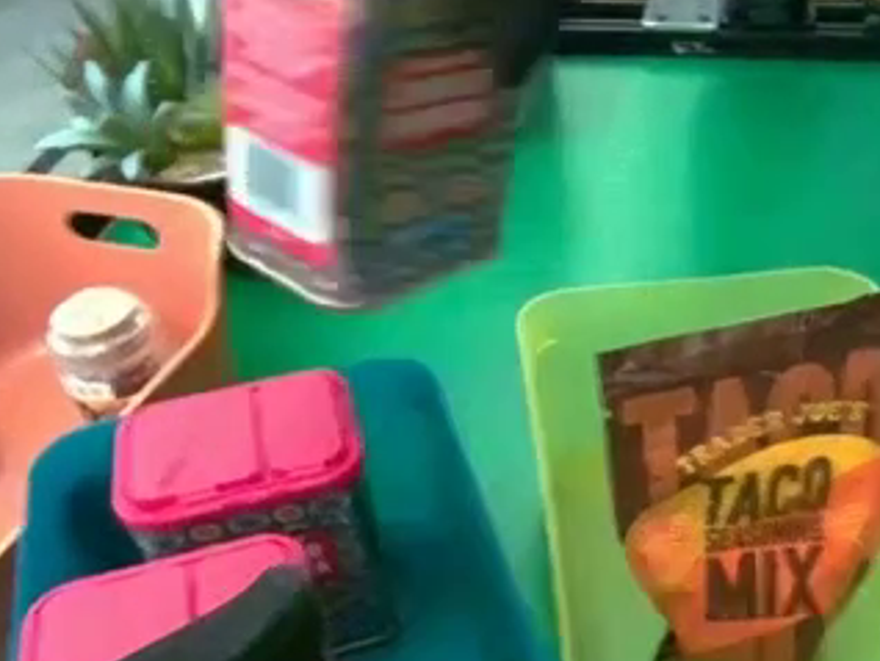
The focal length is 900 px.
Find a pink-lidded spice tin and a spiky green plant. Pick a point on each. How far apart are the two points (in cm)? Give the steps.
Pink-lidded spice tin: at (363, 117), depth ≈ 18.9 cm
Spiky green plant: at (142, 64), depth ≈ 39.5 cm
Difference across the image ≈ 16.9 cm
Depth difference = 39.5 - 18.9 = 20.6 cm
Total distance = √(difference across the image² + depth difference²) = √(16.9² + 20.6²) = 26.6 cm
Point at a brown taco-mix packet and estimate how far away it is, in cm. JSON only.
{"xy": [751, 507], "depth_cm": 22.7}
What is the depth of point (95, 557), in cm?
28.0
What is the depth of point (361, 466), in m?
0.24
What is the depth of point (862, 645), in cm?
28.5
